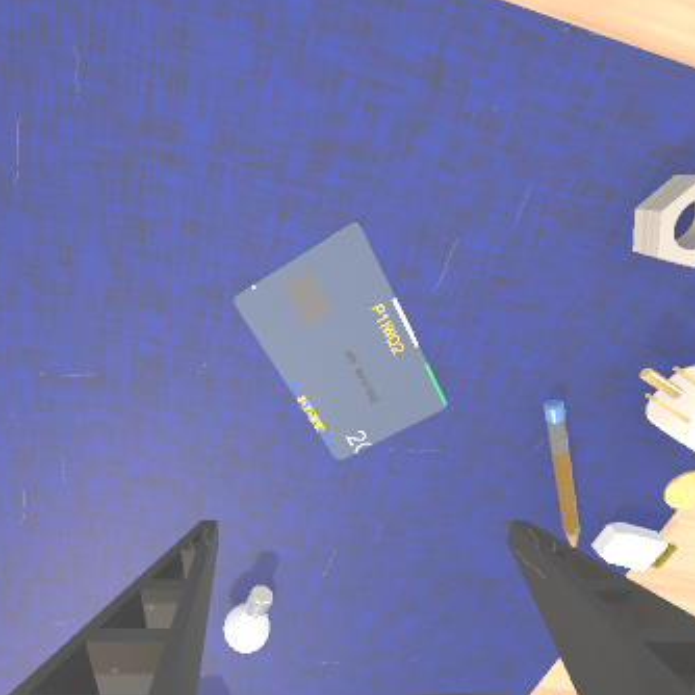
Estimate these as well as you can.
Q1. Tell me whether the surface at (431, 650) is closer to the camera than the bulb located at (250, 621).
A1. No

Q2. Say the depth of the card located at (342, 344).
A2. 19.5 cm

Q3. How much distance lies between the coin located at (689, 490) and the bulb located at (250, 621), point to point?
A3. 22.0 cm

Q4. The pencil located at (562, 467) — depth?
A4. 22.0 cm

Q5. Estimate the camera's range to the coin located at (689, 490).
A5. 23.9 cm

